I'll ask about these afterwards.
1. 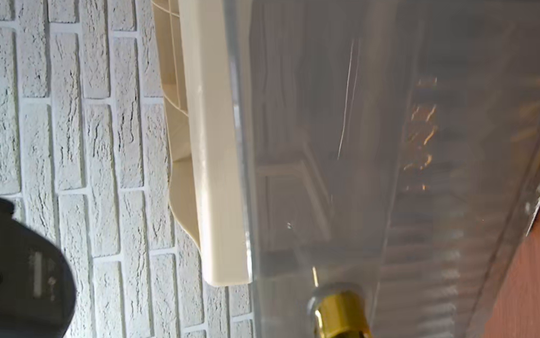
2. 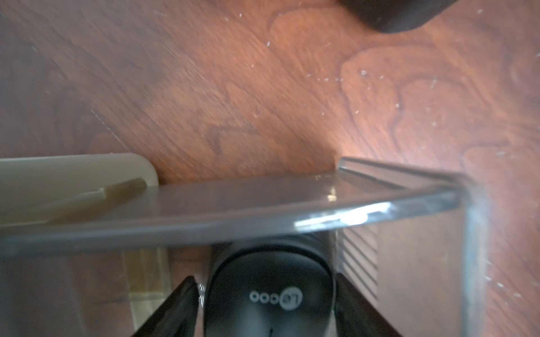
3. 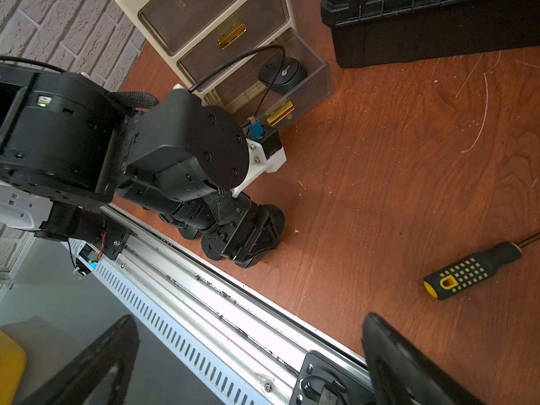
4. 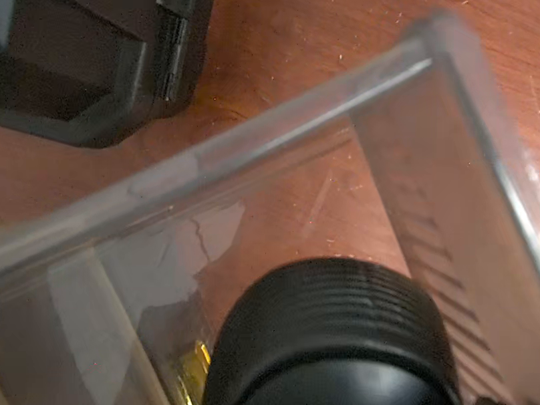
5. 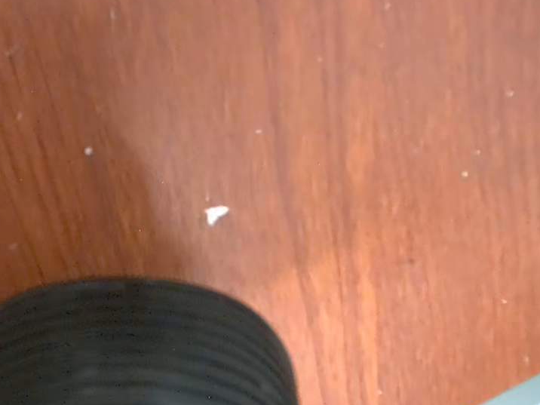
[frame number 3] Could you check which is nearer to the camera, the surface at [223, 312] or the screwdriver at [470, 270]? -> The screwdriver at [470, 270].
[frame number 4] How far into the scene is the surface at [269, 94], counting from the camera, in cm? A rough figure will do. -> 27 cm.
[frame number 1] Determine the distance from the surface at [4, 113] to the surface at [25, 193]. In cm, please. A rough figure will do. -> 12 cm.
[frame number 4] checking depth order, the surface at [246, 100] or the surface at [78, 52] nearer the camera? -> The surface at [78, 52].
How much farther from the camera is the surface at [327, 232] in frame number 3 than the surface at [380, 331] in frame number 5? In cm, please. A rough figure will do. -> 18 cm.
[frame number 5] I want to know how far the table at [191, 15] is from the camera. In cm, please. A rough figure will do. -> 10 cm.
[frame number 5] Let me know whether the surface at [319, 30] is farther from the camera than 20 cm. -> No.
